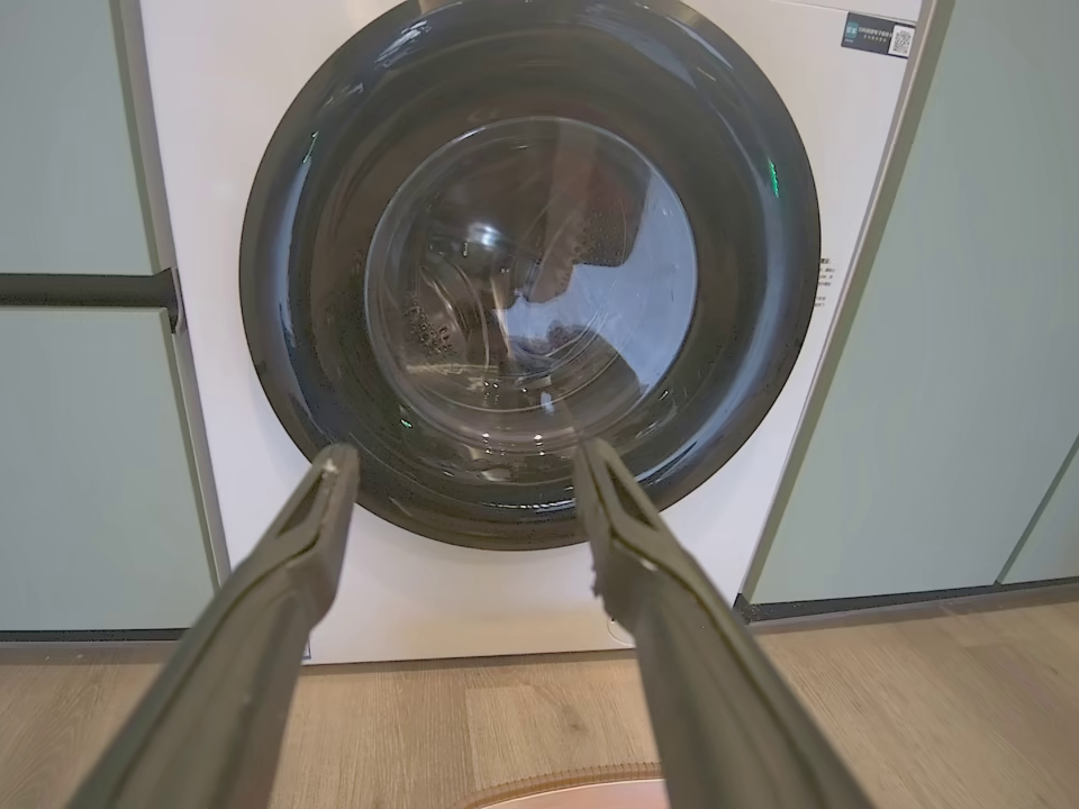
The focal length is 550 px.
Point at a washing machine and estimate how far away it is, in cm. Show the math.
Pixel: (519, 198)
Edges: (188, 331), (830, 331)
Size in pixels = 830 - 188 = 642 px
Physical size ≈ 60.3 cm
Distance from the camera = focal length · physical size / size in pixels = 550 · 60.3 / 642 = 51.7 cm
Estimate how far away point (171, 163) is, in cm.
41.1
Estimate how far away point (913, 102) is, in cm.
47.7
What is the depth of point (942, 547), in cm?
73.6
